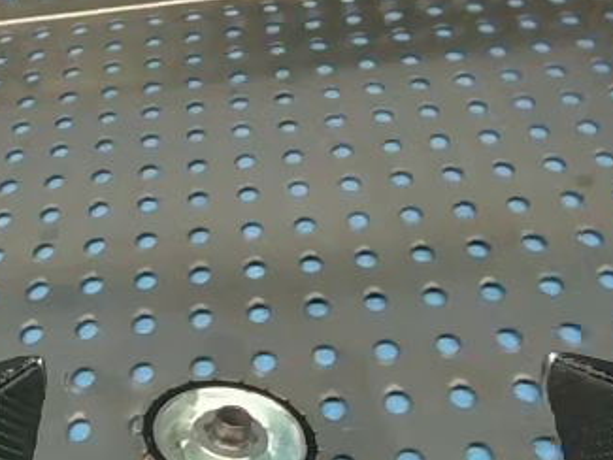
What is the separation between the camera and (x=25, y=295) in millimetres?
220

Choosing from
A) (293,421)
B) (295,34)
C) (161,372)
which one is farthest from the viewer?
(295,34)

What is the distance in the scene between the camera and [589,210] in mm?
248

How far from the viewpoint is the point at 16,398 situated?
86 mm

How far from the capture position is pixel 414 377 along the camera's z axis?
0.203 m

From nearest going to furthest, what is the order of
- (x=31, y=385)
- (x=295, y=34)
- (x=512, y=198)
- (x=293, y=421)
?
(x=31, y=385) < (x=293, y=421) < (x=512, y=198) < (x=295, y=34)

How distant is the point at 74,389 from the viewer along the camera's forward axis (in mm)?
197

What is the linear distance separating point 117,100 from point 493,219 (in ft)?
0.475

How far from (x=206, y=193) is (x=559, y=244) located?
11.1cm

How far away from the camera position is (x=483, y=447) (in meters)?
0.190

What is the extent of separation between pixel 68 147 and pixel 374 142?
10.9 cm

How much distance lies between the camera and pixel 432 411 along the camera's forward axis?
7.69 inches

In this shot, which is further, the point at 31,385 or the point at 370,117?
the point at 370,117

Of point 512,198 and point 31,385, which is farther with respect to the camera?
point 512,198

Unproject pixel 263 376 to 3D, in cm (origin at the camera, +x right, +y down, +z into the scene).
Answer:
(-1.2, 4.0, 20.2)

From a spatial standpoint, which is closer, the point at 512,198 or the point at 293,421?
the point at 293,421

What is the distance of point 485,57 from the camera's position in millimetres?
305

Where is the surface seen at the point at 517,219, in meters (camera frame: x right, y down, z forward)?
(0.065, -0.003, 0.244)

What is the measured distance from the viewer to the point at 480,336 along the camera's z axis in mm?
213

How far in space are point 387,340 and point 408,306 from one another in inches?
0.55

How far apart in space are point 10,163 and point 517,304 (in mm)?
177

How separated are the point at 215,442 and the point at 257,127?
146mm

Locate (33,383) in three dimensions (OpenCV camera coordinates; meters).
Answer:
(-0.035, 0.020, 0.092)
